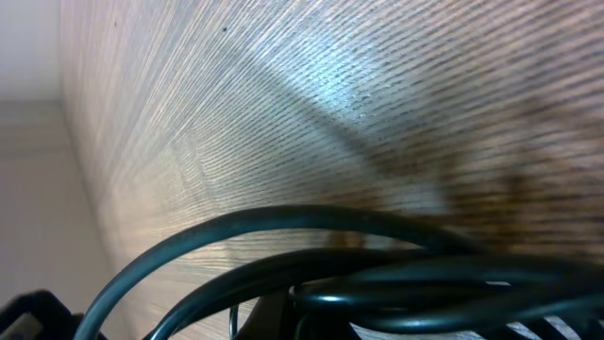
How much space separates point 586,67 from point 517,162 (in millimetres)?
23

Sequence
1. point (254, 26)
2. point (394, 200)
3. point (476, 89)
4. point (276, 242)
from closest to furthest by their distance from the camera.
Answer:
point (476, 89), point (394, 200), point (254, 26), point (276, 242)

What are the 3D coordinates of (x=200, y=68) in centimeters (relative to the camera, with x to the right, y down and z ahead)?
(-5.7, -5.8, 17.7)

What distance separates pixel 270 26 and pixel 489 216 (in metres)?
0.105

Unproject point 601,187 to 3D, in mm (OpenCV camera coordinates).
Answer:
(64, 4, 64)

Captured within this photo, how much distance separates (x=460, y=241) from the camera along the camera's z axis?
8.3 centimetres

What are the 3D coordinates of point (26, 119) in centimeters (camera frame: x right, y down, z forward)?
(-60.6, -11.1, 67.5)

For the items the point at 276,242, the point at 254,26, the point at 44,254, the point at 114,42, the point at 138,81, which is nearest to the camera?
the point at 254,26

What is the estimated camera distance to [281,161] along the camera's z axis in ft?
0.461

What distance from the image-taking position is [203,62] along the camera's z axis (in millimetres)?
172

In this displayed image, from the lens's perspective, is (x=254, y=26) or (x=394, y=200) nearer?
(x=394, y=200)

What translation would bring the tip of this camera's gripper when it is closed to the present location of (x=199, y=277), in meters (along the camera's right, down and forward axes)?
(-0.085, 0.057, 0.165)

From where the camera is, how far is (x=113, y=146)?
1.267ft

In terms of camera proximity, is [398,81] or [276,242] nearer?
[398,81]

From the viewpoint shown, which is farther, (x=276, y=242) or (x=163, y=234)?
(x=163, y=234)

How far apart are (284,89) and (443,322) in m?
0.100

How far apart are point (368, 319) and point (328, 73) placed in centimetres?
7.9

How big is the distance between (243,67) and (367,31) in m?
0.071

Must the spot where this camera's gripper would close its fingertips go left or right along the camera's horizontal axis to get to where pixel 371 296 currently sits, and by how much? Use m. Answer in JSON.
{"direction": "right", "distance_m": 0.017}

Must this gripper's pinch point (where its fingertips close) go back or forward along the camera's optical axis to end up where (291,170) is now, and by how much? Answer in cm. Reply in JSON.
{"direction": "forward", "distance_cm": 4.3}

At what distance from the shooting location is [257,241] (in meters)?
0.174

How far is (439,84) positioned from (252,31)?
8.7 cm

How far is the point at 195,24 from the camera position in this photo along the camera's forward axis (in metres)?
0.169

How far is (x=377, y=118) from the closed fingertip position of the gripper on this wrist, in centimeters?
5.7

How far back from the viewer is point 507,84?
71mm

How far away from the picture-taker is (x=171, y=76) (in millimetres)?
209

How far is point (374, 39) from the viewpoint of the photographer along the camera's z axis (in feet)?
0.308
